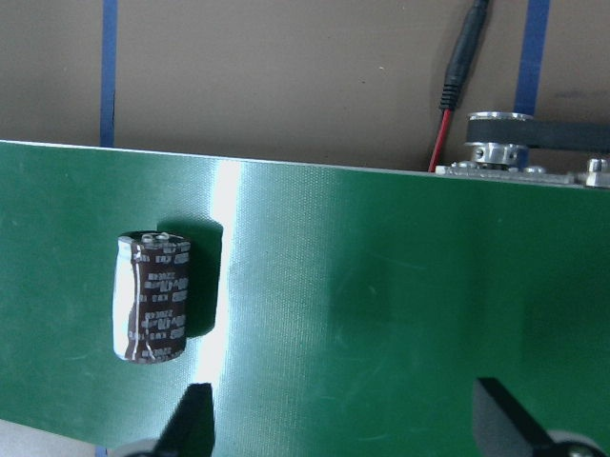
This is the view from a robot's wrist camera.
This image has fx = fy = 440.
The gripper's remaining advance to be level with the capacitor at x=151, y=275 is 3 centimetres.
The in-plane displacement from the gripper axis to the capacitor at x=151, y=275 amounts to 8 centimetres to the left and 4 centimetres up.
